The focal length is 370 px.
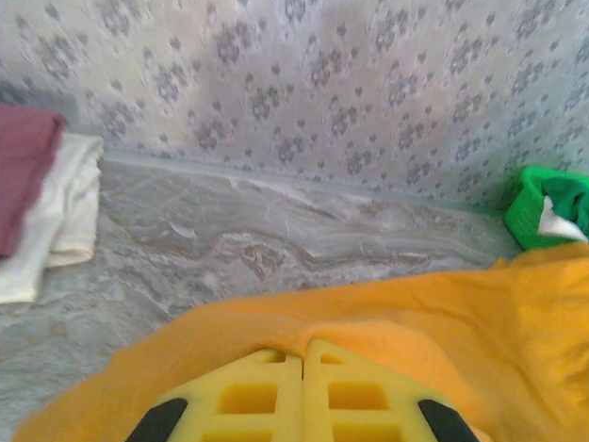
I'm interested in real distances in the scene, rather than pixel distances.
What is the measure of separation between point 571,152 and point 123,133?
2.411ft

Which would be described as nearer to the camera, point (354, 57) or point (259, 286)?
point (259, 286)

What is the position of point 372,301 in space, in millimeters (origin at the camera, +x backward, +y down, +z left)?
(-408, 89, -86)

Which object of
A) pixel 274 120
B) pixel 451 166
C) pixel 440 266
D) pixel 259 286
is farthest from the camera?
pixel 451 166

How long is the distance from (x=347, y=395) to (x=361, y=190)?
0.562 meters

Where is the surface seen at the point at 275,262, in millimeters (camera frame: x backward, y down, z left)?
(-437, 49, 22)

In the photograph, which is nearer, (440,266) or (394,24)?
(394,24)

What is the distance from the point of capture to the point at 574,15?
45.5 centimetres

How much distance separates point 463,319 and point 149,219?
15.39 inches

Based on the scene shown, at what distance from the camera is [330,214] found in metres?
0.528

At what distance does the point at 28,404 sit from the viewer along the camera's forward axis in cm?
27.0

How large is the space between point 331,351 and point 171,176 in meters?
0.430

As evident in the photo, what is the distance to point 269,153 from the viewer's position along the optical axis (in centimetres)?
53.7

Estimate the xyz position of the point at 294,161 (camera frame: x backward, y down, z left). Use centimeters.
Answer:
(-55.7, -8.9, 0.0)

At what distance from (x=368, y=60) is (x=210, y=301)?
1.114 ft

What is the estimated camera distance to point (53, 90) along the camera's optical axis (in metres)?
0.417

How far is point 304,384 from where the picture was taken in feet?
0.228

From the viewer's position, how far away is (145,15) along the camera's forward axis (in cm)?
37.6

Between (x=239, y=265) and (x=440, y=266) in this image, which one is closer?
(x=239, y=265)

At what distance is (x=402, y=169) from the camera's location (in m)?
0.610

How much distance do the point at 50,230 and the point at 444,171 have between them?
1.874 feet

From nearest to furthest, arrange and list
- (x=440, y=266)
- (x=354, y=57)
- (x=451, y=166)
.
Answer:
(x=354, y=57) → (x=440, y=266) → (x=451, y=166)

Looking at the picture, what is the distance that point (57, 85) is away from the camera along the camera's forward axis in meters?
0.412
